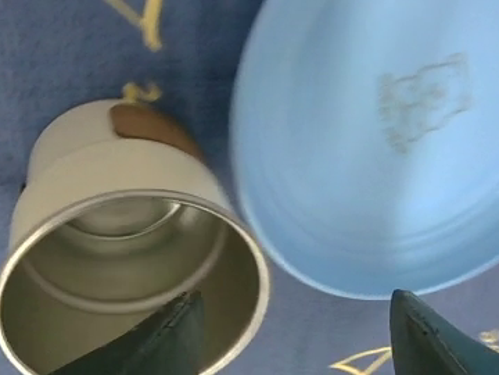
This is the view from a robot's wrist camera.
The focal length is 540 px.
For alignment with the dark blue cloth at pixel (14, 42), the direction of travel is left.
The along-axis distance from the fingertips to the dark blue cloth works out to 7.9 cm.
